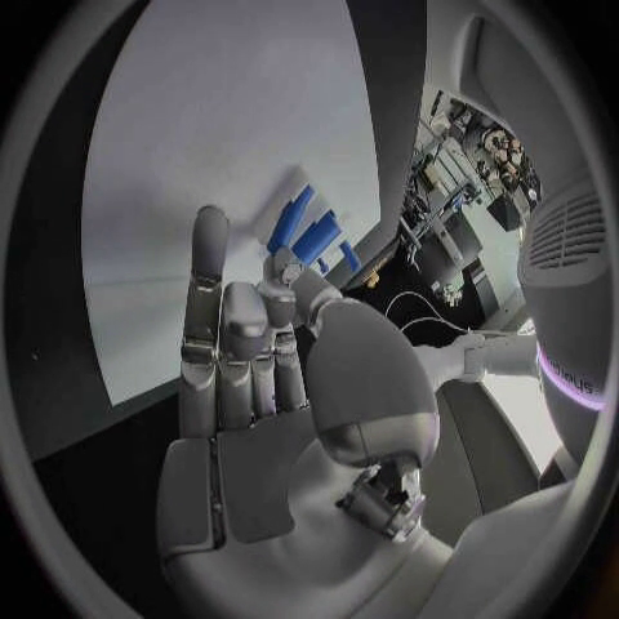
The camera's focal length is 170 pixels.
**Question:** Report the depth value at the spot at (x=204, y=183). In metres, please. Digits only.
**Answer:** 0.075

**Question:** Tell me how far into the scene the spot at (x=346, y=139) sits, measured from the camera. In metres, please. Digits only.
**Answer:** 0.107

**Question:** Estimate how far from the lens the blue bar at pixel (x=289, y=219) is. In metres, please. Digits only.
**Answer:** 0.119

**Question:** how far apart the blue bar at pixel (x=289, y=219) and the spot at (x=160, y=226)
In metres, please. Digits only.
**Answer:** 0.085

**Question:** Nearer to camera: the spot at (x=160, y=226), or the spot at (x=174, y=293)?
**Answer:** spot at (x=160, y=226)

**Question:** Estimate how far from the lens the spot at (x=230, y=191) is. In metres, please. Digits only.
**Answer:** 0.090

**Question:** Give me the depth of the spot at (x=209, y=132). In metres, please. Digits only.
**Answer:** 0.056

